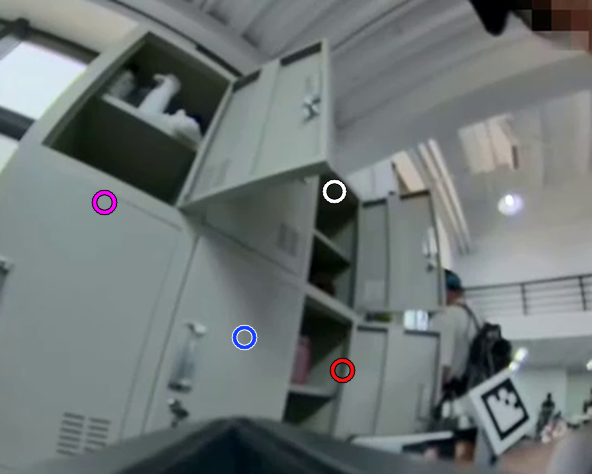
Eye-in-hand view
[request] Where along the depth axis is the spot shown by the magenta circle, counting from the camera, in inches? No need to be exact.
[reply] 12 inches
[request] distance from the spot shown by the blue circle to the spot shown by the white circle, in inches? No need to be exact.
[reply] 26 inches
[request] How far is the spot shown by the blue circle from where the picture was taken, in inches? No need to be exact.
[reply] 16 inches
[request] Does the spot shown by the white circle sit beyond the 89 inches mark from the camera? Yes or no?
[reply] no
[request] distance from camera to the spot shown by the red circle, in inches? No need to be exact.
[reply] 28 inches
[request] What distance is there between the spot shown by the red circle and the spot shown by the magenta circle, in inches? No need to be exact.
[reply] 30 inches
